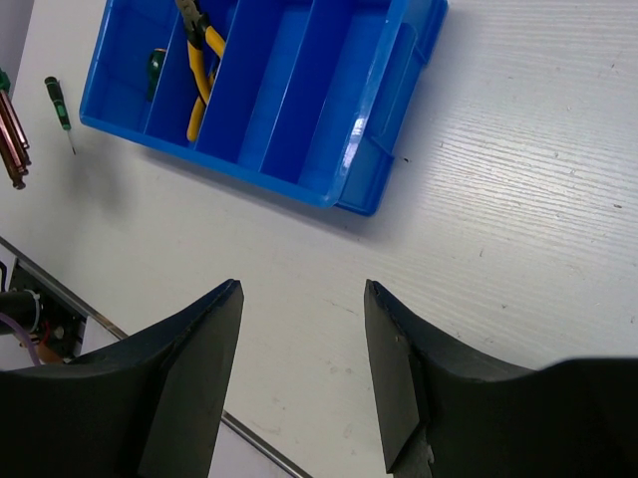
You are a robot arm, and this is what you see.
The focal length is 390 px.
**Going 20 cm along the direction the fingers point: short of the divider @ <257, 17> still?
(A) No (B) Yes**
(B)

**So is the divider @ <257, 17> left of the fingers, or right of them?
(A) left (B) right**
(A)

